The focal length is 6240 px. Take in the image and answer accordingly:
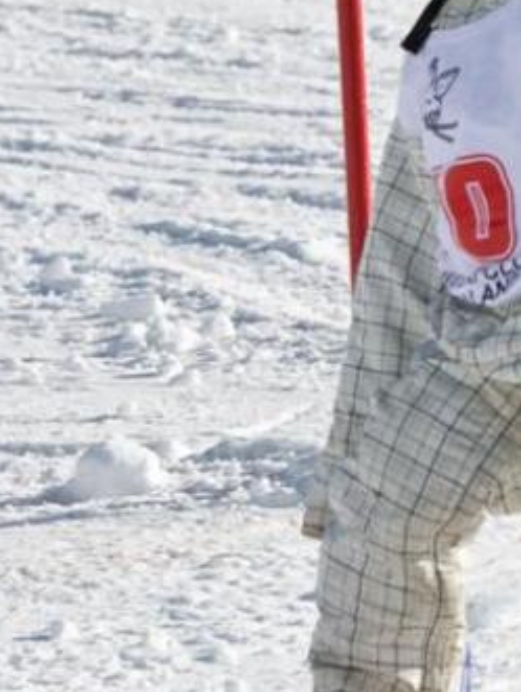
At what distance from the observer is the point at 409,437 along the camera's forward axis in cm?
782

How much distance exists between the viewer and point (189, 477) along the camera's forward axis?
11594mm

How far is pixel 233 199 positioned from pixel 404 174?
774 cm

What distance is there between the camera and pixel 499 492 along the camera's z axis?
7847 mm

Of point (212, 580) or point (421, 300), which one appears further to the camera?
point (212, 580)

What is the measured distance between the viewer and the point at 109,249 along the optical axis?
1506 cm

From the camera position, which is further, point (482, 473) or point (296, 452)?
point (296, 452)

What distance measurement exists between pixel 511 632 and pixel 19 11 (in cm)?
1060

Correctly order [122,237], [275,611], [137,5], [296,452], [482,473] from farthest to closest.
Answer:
[137,5] > [122,237] > [296,452] > [275,611] > [482,473]

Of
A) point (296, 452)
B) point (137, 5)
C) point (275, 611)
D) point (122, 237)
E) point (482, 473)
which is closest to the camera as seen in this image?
point (482, 473)

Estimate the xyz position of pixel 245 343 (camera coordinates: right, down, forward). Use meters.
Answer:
(-0.03, 0.00, 13.43)

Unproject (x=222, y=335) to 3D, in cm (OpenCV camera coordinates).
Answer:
(-8, -2, 1354)

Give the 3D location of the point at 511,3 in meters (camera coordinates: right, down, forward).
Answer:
(0.31, -0.42, 7.69)

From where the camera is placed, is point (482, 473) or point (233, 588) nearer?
point (482, 473)

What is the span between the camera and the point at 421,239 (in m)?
8.16

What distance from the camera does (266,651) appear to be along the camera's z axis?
9.43 metres

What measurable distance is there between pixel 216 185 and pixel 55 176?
0.47m

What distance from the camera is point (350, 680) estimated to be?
796 cm

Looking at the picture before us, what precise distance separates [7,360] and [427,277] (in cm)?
523

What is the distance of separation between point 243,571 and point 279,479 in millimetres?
1093

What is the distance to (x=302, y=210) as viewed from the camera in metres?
15.6

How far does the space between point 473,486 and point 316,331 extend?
5811 mm

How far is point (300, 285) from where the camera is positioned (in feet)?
47.0
